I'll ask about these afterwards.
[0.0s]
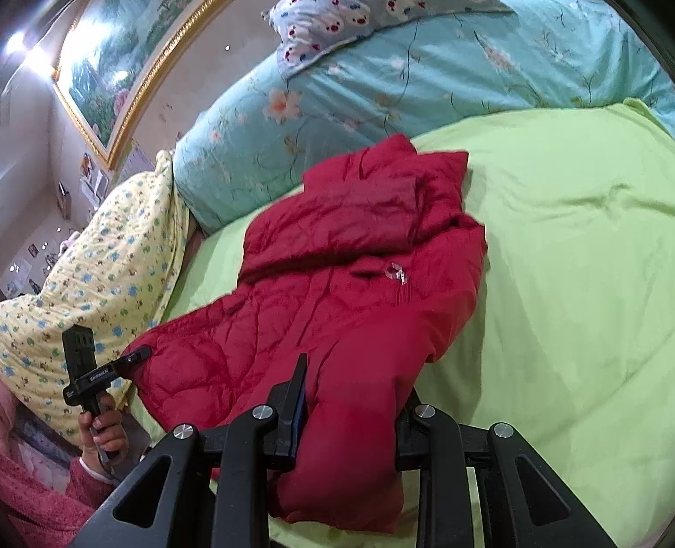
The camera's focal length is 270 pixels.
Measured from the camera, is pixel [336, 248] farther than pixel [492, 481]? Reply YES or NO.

YES.

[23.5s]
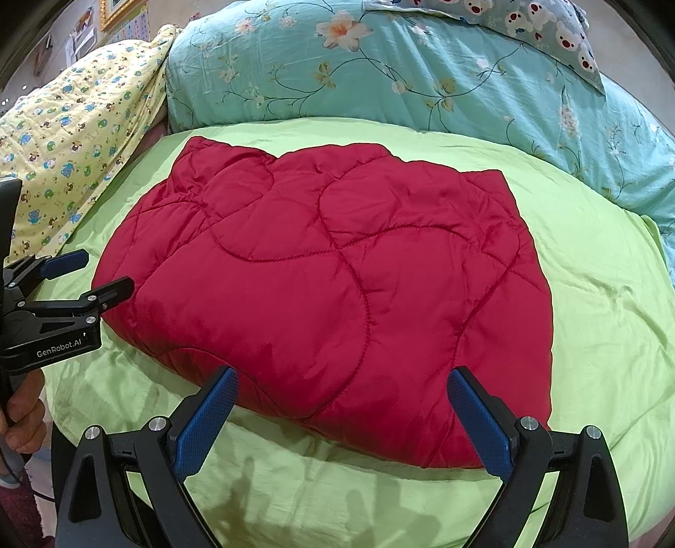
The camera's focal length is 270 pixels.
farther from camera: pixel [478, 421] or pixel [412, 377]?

It would be pixel [412, 377].

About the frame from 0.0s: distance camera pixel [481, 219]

The depth is 0.319 meters.

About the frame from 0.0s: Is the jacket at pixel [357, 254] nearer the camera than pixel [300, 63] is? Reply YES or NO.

YES.

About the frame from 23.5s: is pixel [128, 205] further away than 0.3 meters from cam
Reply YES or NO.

YES.

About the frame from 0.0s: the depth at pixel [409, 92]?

0.478 meters.

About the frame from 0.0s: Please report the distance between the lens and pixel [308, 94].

Estimated at 0.532 meters.

